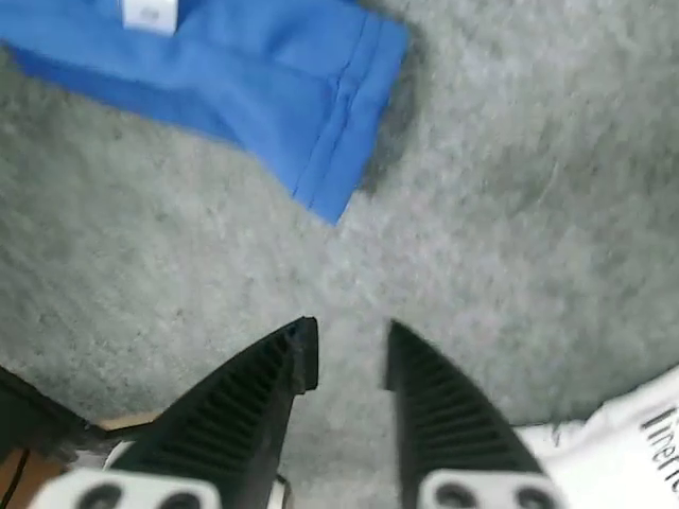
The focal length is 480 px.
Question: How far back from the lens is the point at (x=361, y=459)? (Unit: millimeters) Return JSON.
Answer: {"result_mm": 269}

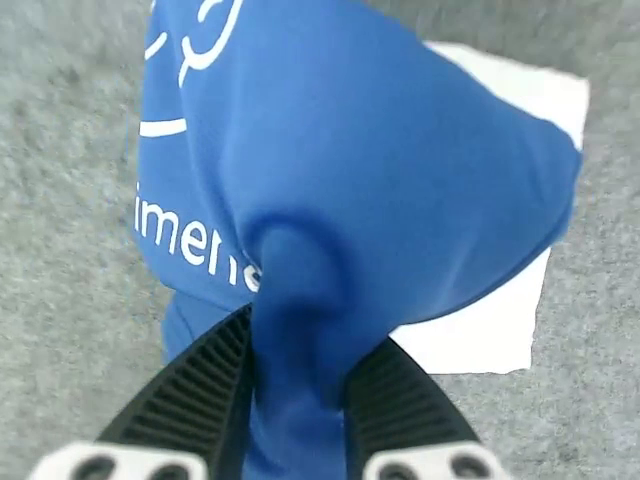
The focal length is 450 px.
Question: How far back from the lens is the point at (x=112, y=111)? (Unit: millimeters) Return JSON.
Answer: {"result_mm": 220}

